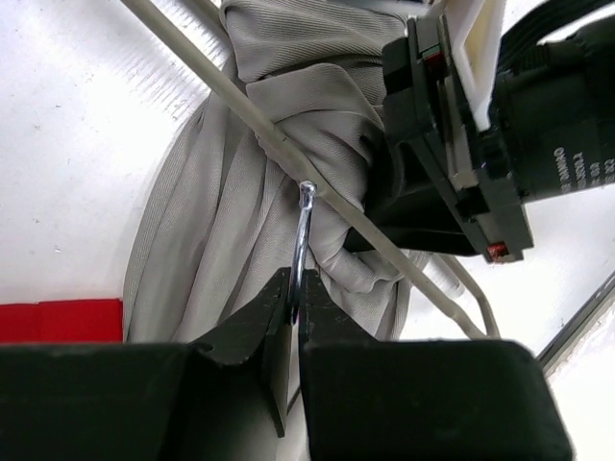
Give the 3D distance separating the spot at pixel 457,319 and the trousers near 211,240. 0.181 m
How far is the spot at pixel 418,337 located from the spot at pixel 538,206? 0.140 m
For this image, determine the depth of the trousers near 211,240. 0.229 m
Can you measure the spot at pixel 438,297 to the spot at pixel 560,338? 0.161 m
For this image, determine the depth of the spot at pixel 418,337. 0.288 m
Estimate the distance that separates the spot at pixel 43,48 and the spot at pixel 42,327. 0.146 m
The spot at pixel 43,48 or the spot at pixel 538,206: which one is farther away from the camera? the spot at pixel 538,206
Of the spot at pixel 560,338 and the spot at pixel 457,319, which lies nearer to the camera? the spot at pixel 457,319
